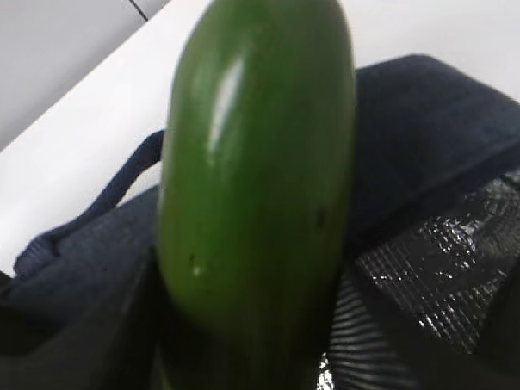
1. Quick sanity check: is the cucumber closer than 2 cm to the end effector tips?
nope
